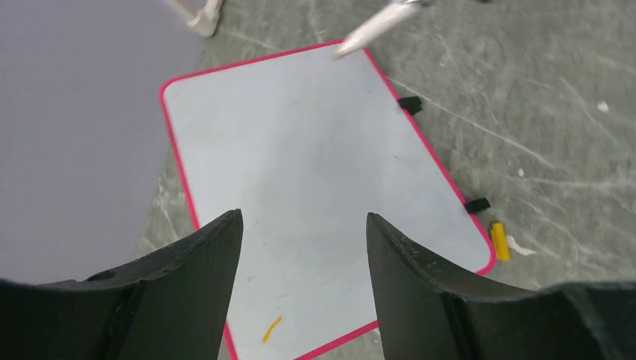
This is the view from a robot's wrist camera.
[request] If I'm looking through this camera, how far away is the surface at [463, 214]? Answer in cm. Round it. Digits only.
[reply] 35
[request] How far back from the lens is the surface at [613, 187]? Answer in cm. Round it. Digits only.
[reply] 33
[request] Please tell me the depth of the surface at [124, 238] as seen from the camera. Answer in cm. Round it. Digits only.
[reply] 58
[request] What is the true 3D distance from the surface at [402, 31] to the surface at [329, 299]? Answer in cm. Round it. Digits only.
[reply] 38
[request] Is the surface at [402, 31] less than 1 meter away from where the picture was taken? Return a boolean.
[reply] True
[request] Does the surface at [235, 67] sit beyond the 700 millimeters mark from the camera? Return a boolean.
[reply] False
